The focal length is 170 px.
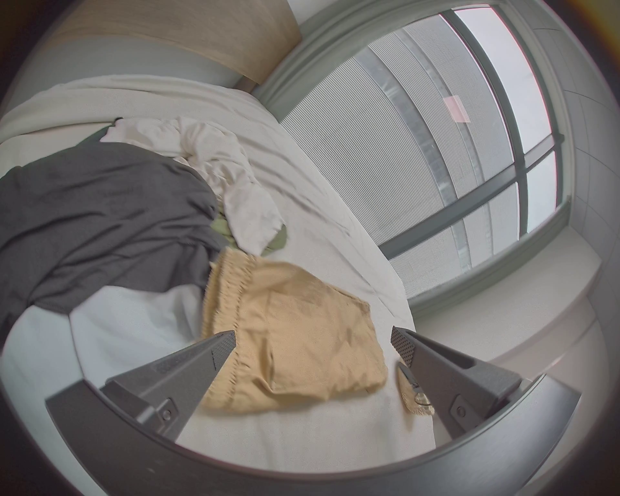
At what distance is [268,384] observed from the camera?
0.142m

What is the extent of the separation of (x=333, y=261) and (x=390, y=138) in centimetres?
103.2

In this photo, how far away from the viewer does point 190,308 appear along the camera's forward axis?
131mm

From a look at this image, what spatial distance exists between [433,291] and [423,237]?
0.699m

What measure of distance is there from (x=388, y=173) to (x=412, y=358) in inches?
51.06

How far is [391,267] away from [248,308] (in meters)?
1.394

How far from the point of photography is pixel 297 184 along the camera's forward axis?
561 millimetres

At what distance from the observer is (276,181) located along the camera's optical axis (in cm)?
44.9

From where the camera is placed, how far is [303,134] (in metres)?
0.995

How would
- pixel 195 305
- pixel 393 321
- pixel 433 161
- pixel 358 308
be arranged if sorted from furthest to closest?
pixel 433 161 > pixel 393 321 > pixel 358 308 > pixel 195 305

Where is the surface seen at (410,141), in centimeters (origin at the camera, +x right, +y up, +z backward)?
(70.7, 74.3, -93.4)

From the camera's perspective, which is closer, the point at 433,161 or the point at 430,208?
the point at 433,161

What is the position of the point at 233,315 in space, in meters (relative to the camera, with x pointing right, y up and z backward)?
(-0.072, -0.063, -0.143)

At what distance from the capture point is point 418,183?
109.6 cm

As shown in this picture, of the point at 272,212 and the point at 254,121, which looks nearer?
the point at 272,212

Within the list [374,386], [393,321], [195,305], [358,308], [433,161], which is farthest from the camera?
[433,161]

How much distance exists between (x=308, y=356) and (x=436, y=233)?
1.457 m

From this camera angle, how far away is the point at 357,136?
97.1 centimetres

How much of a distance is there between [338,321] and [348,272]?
0.238 meters

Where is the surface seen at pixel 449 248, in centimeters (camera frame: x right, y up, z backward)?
(129.7, -0.2, -127.3)

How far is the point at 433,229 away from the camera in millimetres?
1175

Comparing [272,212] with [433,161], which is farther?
[433,161]

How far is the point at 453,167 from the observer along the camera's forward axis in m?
0.967
